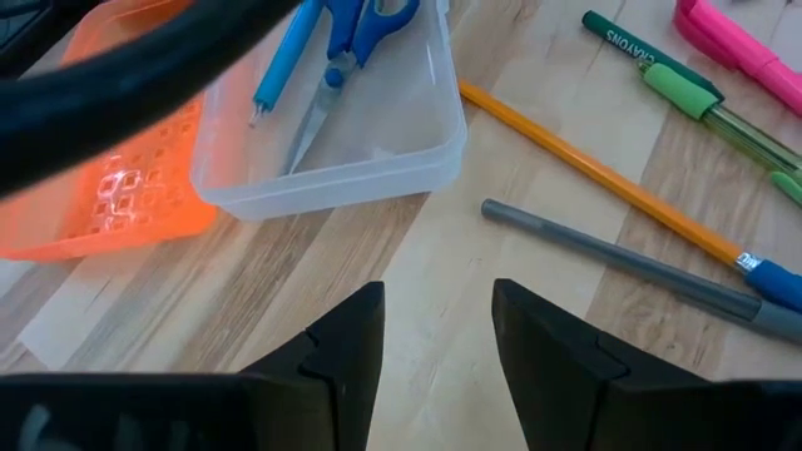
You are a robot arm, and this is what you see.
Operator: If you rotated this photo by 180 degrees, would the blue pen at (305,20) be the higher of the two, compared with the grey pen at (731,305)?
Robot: no
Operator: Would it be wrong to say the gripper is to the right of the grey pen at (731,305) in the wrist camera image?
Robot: yes
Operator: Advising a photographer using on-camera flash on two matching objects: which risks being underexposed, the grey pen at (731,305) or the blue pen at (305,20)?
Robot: the blue pen
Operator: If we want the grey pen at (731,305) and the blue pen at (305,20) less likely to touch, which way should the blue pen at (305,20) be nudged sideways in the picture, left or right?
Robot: left
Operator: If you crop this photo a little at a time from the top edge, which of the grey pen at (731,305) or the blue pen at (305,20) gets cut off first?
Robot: the blue pen
